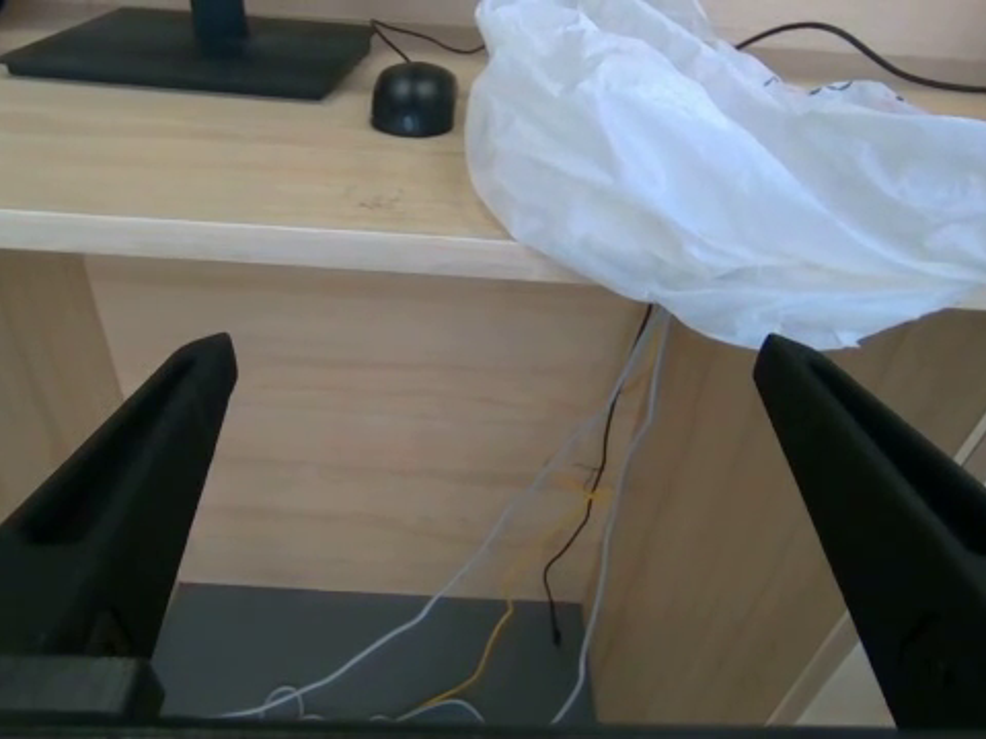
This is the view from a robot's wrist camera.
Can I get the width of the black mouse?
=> 5.0 cm.
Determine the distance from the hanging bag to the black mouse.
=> 23.7 cm.
